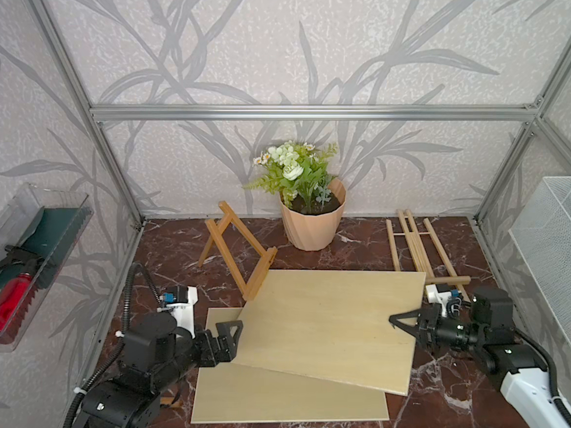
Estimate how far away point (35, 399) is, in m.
0.794
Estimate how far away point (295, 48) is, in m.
0.861
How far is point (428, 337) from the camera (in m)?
0.687
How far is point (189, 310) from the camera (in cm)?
61.5
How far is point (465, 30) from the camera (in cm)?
83.1
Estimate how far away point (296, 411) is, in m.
0.827
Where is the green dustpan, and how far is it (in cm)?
(57, 234), 69.4 cm
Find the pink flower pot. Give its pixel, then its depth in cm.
(313, 224), 101.3 cm
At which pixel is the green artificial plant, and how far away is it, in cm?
(297, 171), 92.2 cm
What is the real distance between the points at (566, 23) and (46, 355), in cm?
141.0
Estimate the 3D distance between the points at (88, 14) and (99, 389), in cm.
79.9
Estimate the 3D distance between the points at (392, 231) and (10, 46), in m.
1.064
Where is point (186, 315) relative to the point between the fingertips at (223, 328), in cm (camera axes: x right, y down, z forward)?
-4.5, -4.2, -9.1
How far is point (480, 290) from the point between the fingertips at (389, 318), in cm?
18.9
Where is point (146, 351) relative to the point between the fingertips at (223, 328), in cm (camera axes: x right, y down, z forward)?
-5.9, -1.9, -22.4
